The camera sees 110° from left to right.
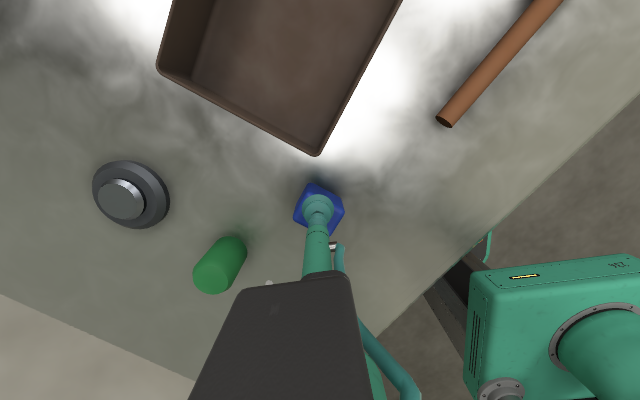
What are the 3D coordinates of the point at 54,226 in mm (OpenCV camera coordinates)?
(-357, 36, 306)

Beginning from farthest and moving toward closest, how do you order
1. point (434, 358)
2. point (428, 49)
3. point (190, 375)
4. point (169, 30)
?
point (434, 358) → point (190, 375) → point (428, 49) → point (169, 30)

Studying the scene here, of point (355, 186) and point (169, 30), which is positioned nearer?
point (169, 30)

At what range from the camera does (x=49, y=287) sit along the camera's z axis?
33.8 centimetres

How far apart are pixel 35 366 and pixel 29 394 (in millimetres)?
99

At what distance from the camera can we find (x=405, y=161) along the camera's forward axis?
11.03 inches

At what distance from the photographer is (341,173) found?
285 millimetres

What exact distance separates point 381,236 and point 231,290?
0.235 meters

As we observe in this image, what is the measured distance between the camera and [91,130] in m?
0.267

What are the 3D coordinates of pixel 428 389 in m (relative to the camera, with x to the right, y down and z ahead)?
(0.825, 1.441, 1.732)

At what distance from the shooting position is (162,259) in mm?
323

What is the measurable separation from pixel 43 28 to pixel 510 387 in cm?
88.2

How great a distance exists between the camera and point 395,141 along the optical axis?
0.894 ft

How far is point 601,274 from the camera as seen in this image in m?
0.402

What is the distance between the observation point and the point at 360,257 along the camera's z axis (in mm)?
324

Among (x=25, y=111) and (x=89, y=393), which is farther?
(x=89, y=393)

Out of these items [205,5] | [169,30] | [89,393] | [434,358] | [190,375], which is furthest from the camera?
[434,358]

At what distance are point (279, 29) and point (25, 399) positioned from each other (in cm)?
148.6

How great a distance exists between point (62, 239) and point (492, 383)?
771mm

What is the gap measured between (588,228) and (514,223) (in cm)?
43.5

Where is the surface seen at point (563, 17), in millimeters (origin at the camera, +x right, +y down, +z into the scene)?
(249, -187, 233)

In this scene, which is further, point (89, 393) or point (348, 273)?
point (89, 393)

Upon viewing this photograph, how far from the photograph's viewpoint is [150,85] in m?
0.252
